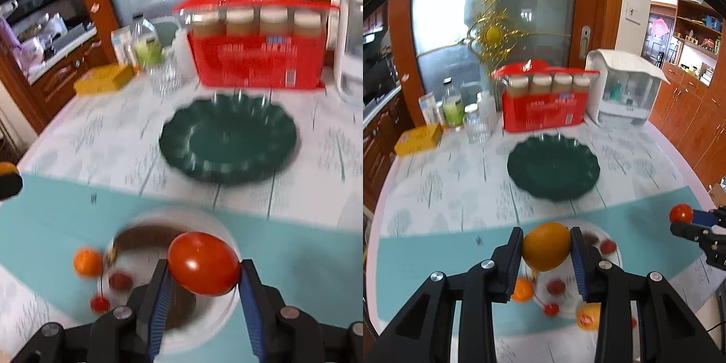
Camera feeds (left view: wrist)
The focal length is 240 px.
> What's the grasp width for the red tomato at 203,263? In cm, please.
3.5 cm
> how far away is the yellow box at 102,78 from the camera in this shot
In cm, please.
60.9 cm
> What's the as-the-crow-flies distance from the yellow box at 102,78 to the dark green scalloped plate at 227,135? In cm, please.
45.6 cm
> Find the depth of the dark green scalloped plate at 227,135. In cm, please.
42.7 cm
